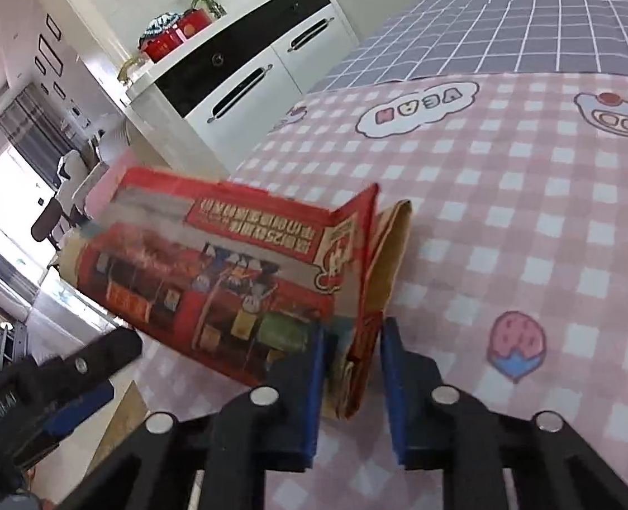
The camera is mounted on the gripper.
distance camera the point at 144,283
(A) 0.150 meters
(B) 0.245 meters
A
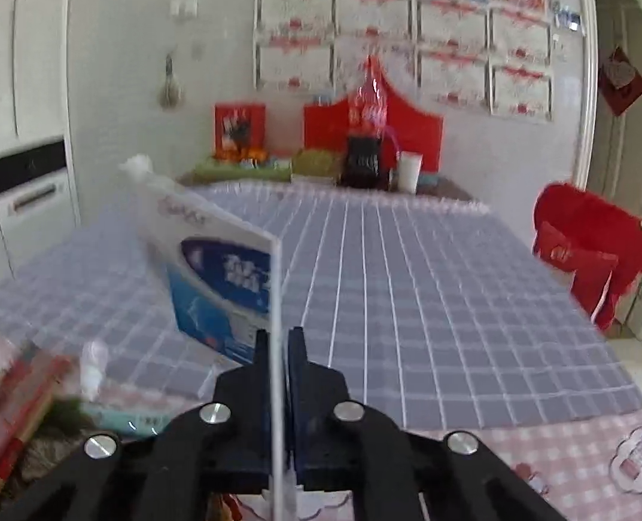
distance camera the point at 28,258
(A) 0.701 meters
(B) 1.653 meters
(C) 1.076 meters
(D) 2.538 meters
C
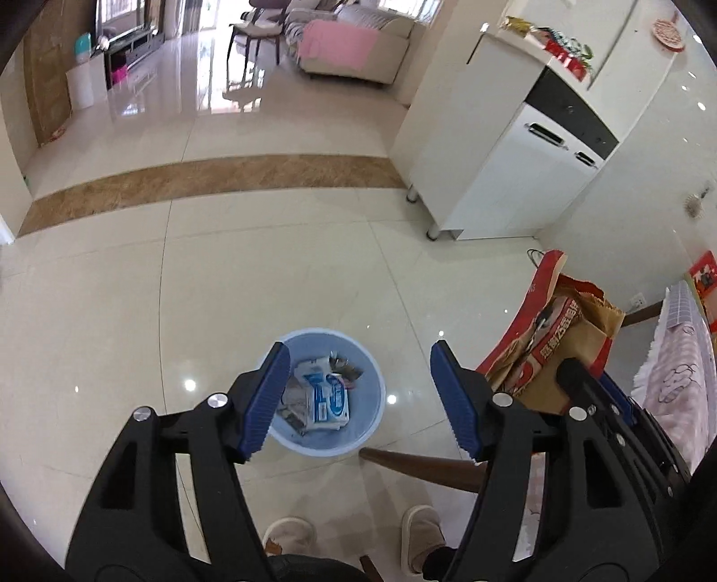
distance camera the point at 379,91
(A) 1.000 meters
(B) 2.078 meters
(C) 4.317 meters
B
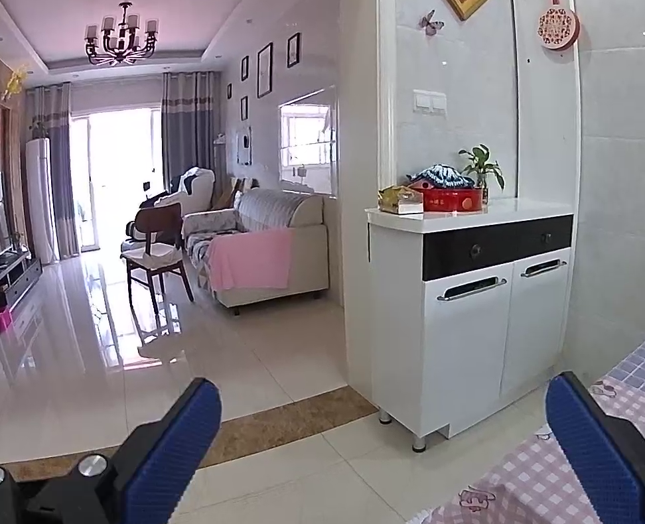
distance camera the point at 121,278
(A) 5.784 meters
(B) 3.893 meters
B
